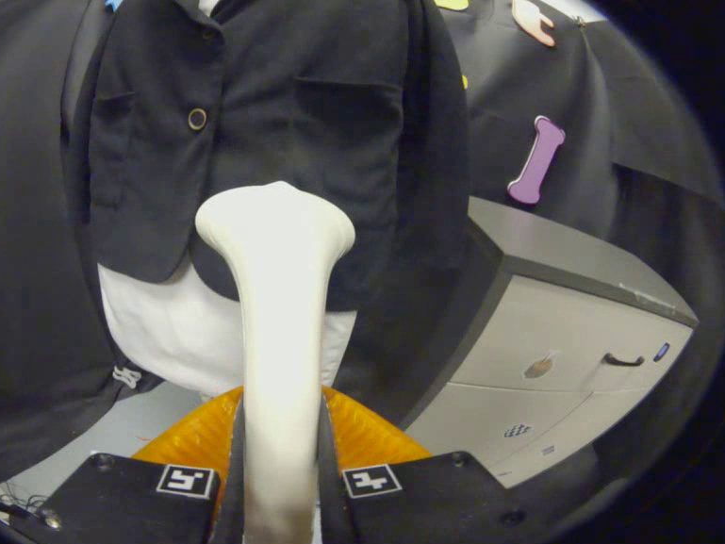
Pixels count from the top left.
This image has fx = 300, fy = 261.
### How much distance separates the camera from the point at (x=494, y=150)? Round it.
About 70 cm.

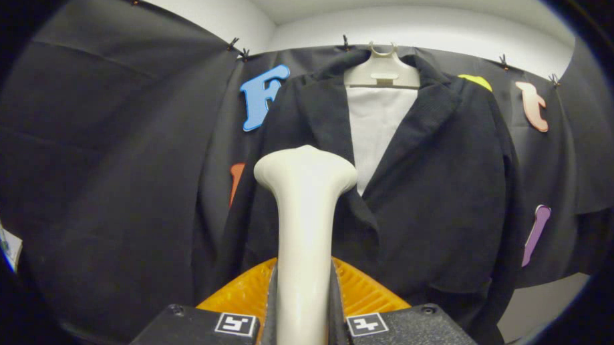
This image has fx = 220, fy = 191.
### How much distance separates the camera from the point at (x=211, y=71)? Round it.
About 71 cm.

